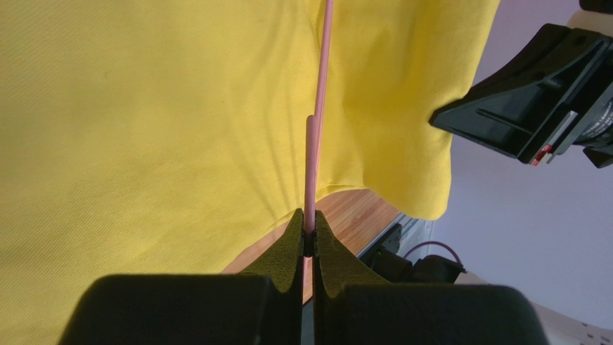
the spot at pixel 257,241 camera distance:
11.3 inches
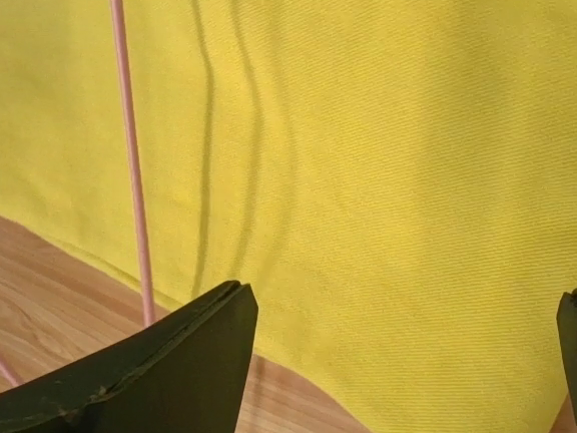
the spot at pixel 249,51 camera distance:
10.8 inches
